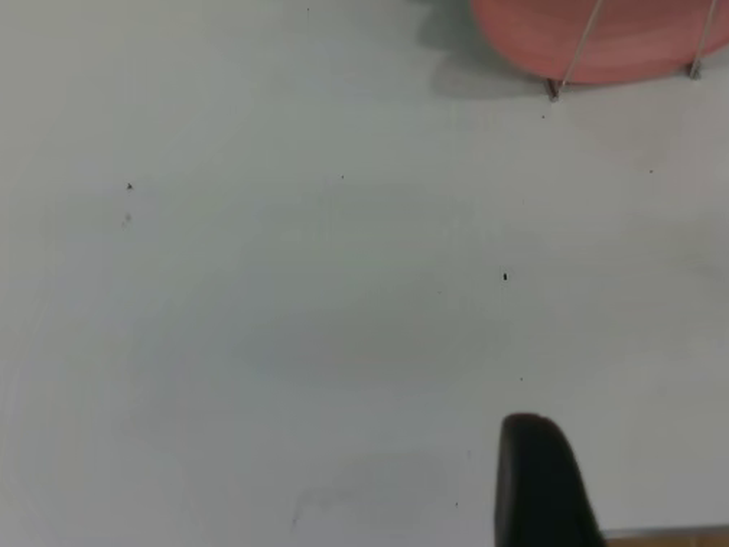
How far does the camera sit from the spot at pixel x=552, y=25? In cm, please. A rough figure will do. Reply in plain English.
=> In this image, the depth of the spot at pixel x=552, y=25 is roughly 48 cm.
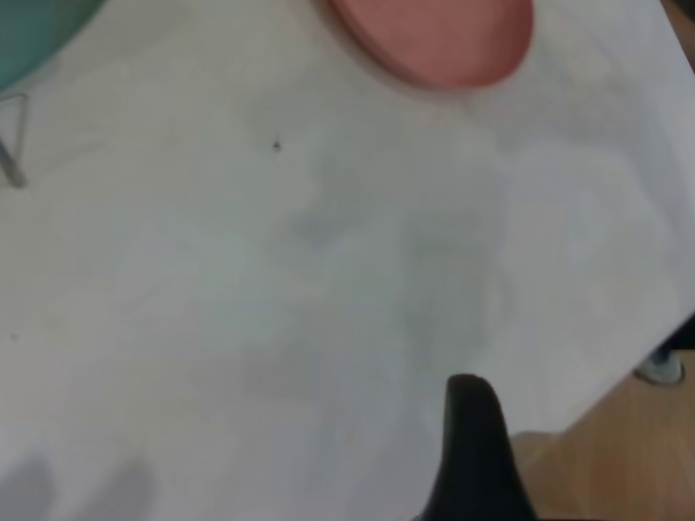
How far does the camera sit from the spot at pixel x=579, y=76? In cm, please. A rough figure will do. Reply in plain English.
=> In this image, the depth of the spot at pixel x=579, y=76 is roughly 61 cm.
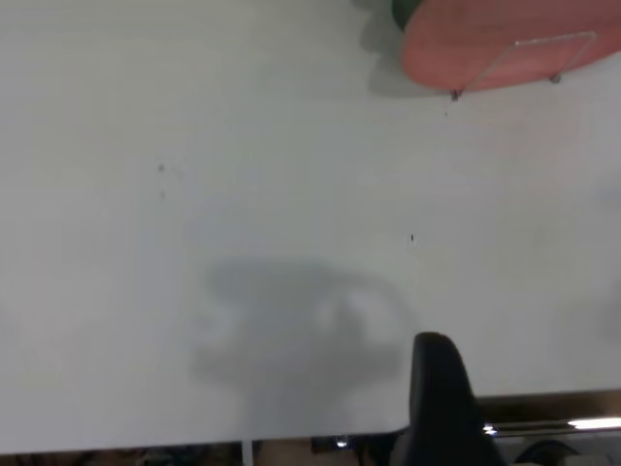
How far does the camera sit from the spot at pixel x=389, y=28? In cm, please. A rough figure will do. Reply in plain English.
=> In this image, the depth of the spot at pixel x=389, y=28 is roughly 50 cm.
